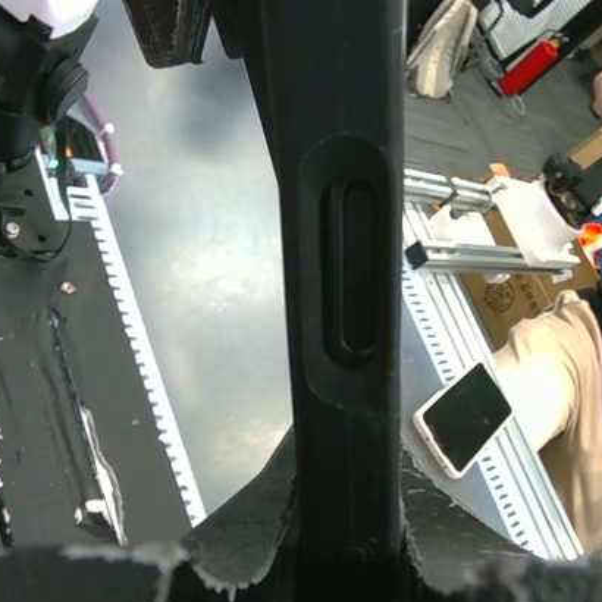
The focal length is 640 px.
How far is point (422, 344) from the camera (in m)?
0.722
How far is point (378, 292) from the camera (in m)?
0.067
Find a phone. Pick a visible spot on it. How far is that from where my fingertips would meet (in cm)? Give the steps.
Where the fingertips would meet: pixel (346, 433), depth ≈ 14.9 cm
Phone: pixel (461, 417), depth ≈ 68.8 cm
Forward = object depth − fingertip depth = 68.8 − 14.9 = 53.9 cm
Right of the fingertips ≈ 11.9 cm
Down from the fingertips ≈ 5.1 cm
Straight-line distance = √(forward² + right² + down²) = √(53.9² + 11.9² + 5.1²) = 55.4 cm
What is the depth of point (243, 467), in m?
0.493
